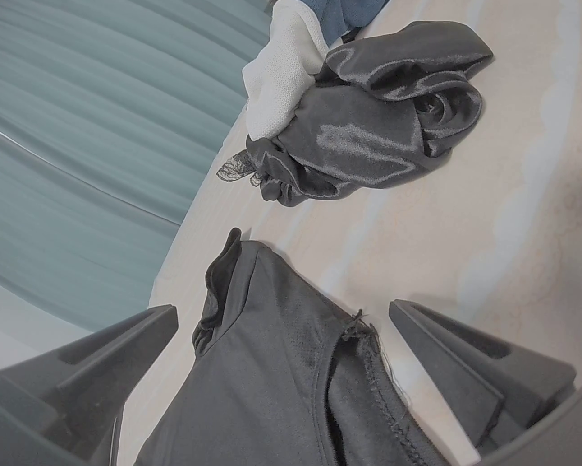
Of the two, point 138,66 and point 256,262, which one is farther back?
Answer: Point 138,66 is further away.
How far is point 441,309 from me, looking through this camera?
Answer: Maybe 0.093 meters.
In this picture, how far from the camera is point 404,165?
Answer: Maybe 0.119 meters.
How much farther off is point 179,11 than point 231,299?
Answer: Point 179,11 sits 0.632 meters further back.
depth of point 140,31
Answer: It's 0.879 meters away.
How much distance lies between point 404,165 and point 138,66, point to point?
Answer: About 1.598 meters, straight-line.
